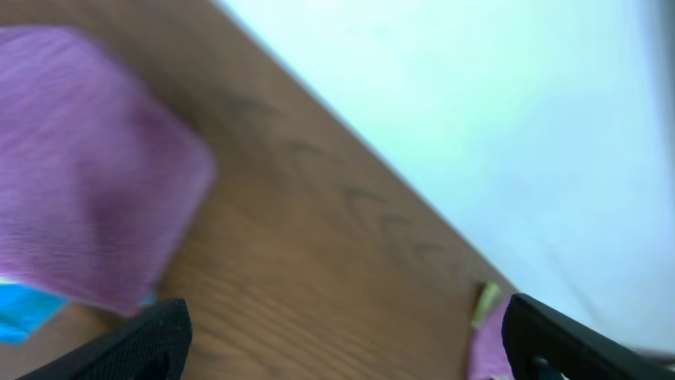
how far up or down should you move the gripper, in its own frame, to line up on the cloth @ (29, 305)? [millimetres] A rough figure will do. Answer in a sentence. You'd move 87 millimetres down.
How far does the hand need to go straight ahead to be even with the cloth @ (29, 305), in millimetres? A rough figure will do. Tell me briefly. Around 89 millimetres to go.
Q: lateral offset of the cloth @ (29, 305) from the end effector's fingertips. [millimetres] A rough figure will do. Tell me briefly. 196 millimetres left.
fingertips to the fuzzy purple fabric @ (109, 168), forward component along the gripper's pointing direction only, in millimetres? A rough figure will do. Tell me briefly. About 123 millimetres along the axis.
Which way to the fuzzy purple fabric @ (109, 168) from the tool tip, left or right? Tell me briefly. Looks like left.
